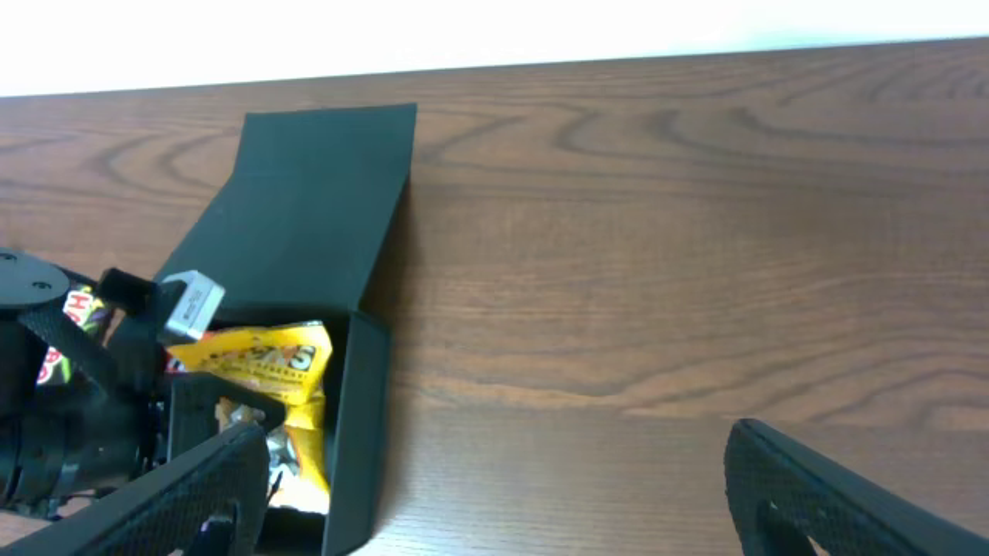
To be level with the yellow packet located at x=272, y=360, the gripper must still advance 25 cm.
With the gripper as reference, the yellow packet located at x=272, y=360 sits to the left.
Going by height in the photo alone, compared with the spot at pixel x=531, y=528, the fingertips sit higher.
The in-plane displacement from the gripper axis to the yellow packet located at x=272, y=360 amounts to 17 cm to the left and 15 cm down.
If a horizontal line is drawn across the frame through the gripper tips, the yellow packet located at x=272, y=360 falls above it.
